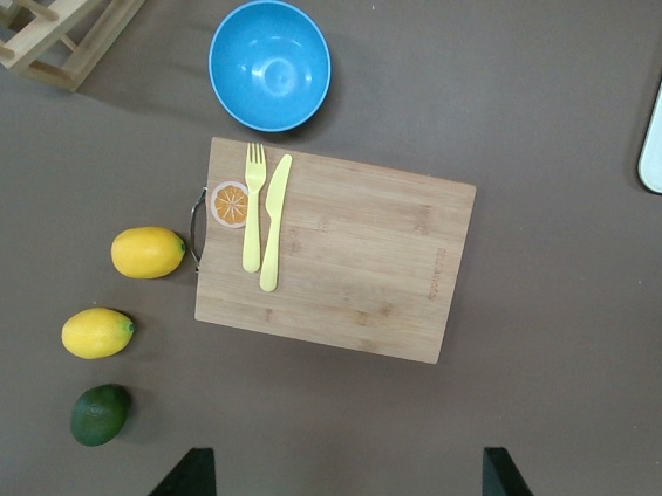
> my fingertips and the cutting board at (373, 234), less than 0.2 m apart? Reply YES or NO.
NO.
